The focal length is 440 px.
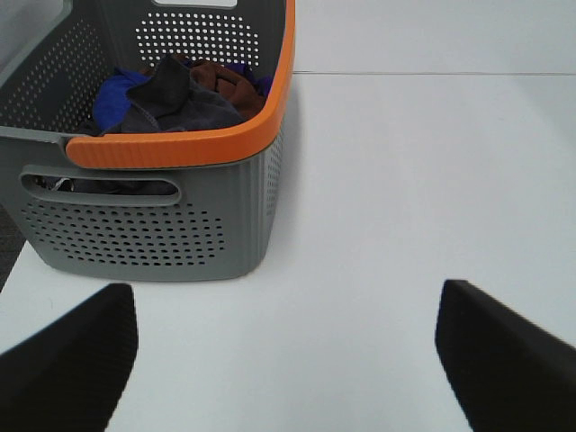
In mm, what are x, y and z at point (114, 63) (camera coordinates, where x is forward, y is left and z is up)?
(626, 240, 186)

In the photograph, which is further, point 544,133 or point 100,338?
point 544,133

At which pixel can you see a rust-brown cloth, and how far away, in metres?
(225, 79), 0.592 metres

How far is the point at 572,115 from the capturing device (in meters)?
0.666

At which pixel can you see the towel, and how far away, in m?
[184,102], 0.507 m

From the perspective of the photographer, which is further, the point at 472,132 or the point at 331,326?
the point at 472,132

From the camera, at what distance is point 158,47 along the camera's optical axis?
636 mm

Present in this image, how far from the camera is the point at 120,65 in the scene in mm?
633

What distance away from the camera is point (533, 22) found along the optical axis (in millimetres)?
888

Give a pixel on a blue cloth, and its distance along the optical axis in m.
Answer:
[116,98], 0.544 m

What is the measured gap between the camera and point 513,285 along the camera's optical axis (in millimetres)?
452

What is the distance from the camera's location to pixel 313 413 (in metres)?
0.362

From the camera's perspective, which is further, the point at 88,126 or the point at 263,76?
the point at 263,76

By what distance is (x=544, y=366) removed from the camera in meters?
0.077

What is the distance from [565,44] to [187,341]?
2.770 ft

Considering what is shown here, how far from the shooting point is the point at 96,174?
319 mm

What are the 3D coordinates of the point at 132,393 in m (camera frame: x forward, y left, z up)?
(0.371, 0.127, -0.163)

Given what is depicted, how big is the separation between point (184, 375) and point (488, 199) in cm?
39.5

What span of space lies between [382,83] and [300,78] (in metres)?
0.134

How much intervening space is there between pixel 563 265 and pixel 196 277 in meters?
0.381
